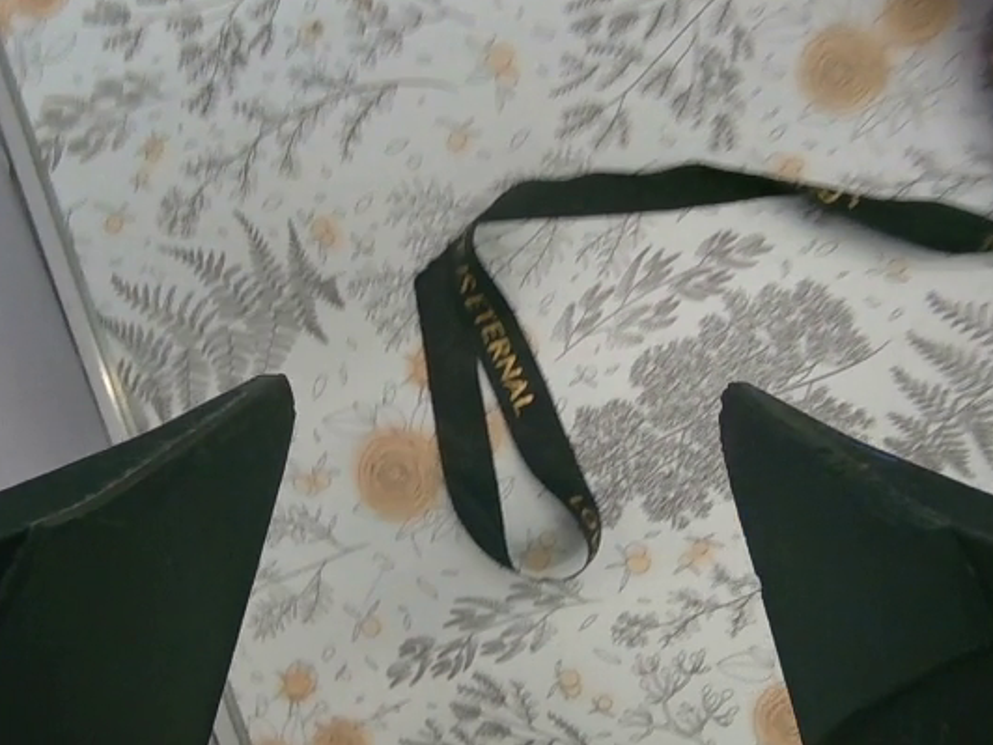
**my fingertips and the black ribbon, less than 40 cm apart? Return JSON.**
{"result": true}

